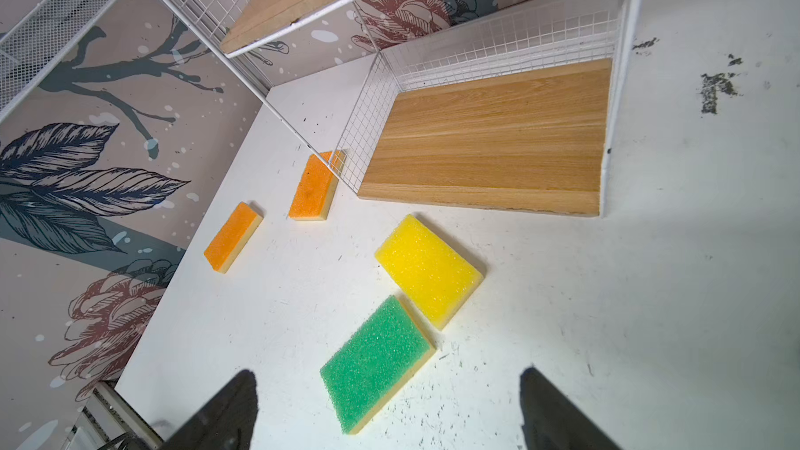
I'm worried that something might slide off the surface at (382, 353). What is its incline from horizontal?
Roughly 1°

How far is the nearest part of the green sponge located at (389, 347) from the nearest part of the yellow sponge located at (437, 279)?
Roughly 0.4 inches

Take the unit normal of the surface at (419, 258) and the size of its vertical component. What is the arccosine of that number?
Roughly 1°

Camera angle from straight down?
Roughly 38°

